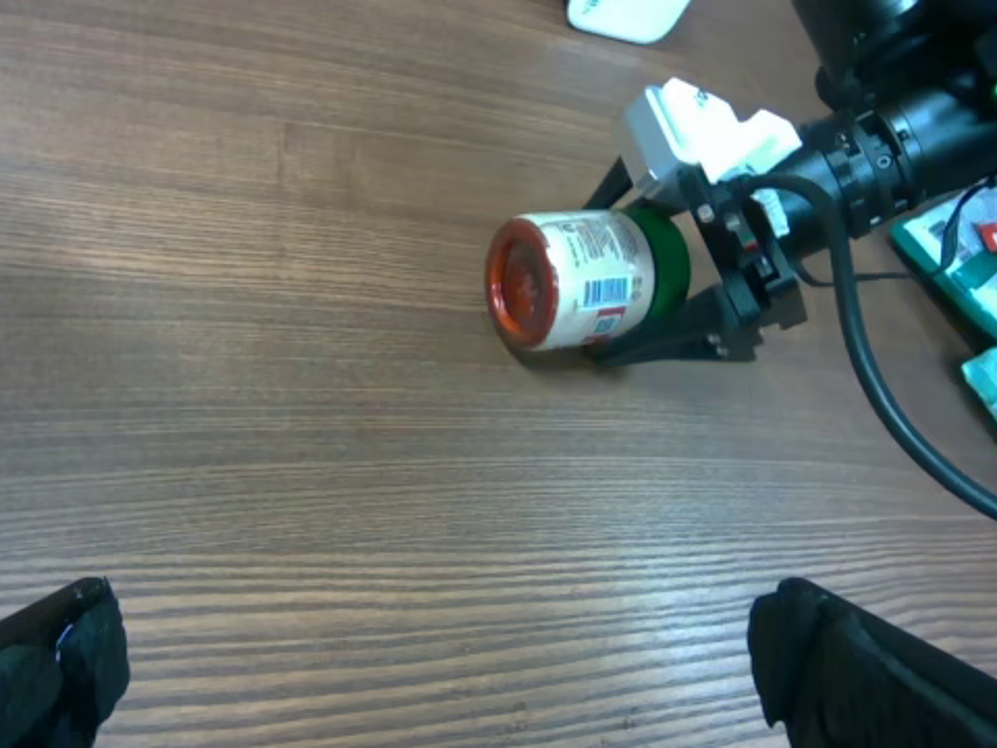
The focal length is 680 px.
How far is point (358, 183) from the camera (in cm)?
35.6
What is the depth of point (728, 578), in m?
0.354
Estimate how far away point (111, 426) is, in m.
0.270
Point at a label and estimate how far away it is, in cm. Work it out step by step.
Pixel: (601, 258)
Edge pixels: (583, 212), (597, 338)
Span in pixels = √((597 − 583)² + (338 − 212)²) = 127 px
Physical span ≈ 6.0 cm
Depth = focal length × physical span ÷ span in pixels = 680 × 6.0 ÷ 127 = 32.1 cm
